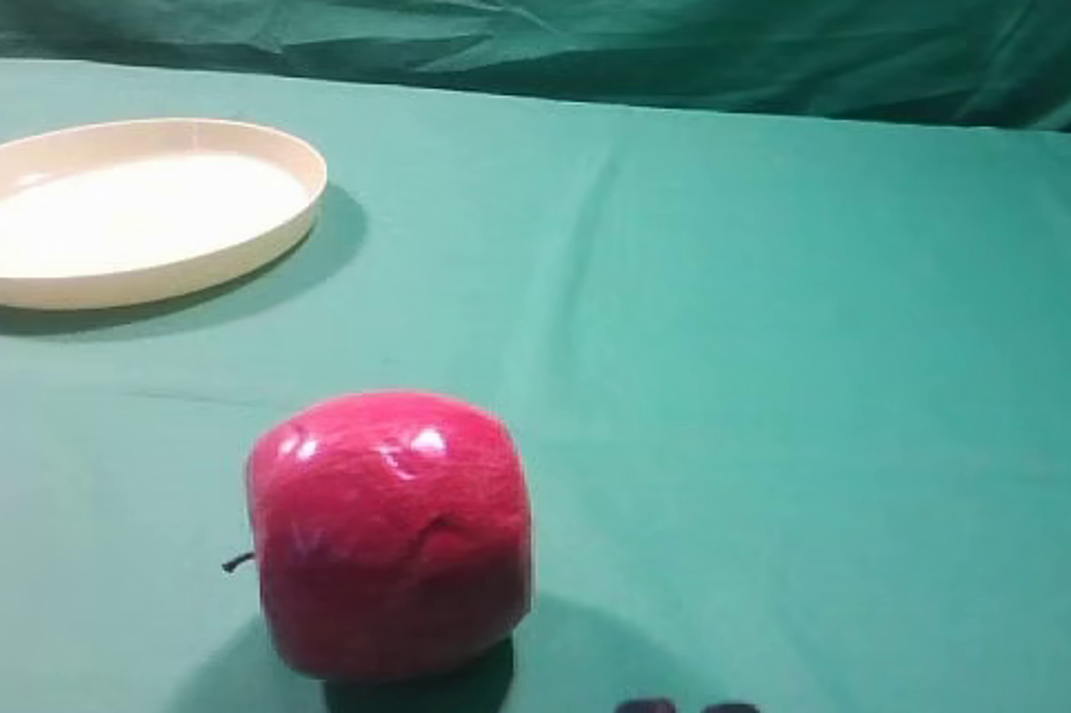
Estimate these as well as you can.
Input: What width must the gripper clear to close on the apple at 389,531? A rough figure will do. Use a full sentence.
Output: In reality, the apple at 389,531 is 67 millimeters wide.
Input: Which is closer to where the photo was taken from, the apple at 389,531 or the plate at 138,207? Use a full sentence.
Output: Between the plate at 138,207 and the apple at 389,531, the nearer to the camera turns out to be the apple.
